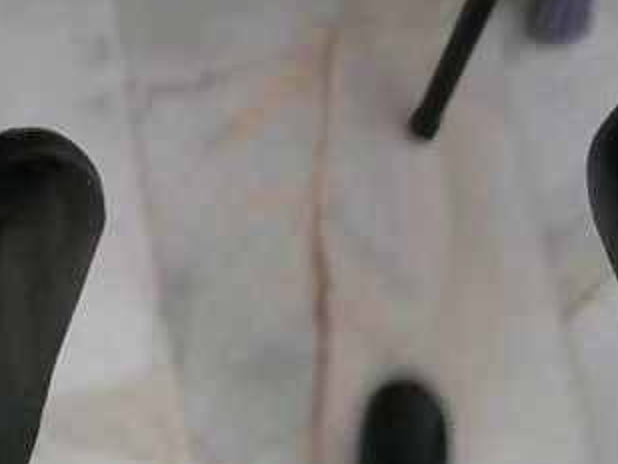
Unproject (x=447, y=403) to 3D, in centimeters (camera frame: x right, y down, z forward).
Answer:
(10.8, 13.2, 65.4)

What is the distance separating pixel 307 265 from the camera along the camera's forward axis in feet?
2.17

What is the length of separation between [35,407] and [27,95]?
0.63 meters

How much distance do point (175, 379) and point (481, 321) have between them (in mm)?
246

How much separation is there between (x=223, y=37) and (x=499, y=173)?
257 millimetres

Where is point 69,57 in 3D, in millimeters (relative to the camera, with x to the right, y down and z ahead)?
(-204, -148, 671)

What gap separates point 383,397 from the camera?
2.127 feet

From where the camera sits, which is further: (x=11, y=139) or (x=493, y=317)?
(x=493, y=317)

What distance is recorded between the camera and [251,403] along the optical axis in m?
0.65

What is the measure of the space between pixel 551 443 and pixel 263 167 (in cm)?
31.3

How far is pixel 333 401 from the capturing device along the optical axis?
651 millimetres

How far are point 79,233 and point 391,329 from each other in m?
0.57

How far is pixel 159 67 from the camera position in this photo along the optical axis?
0.67m

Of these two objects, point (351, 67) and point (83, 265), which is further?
point (351, 67)

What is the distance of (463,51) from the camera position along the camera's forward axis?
1.918ft

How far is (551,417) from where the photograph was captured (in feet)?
2.15

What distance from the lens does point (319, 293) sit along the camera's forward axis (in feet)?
2.16

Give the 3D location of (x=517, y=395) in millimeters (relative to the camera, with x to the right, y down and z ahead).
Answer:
(163, 126, 657)

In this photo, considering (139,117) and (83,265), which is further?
(139,117)

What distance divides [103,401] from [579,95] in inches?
18.15

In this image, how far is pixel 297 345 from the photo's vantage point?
25.74 inches
